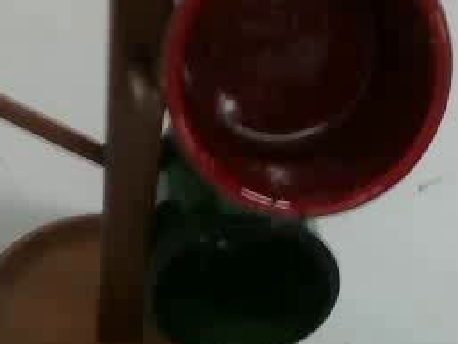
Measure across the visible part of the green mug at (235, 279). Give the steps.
Actual size ≈ 8.8 cm
Endpoints: (156, 229), (314, 329)
Size in pixels = √((314 - 156)² + (329 - 229)²) = 187 px
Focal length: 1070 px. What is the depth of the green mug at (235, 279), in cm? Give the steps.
Distance = focal length × actual size / size in pixels = 1070 × 8.8 / 187 = 50.4 cm
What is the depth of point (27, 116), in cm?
43.3
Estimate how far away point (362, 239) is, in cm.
65.1
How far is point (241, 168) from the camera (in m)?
0.406
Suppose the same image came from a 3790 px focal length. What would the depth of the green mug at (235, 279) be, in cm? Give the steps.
Distance = focal length × actual size / size in pixels = 3790 × 8.8 / 187 = 178.4 cm
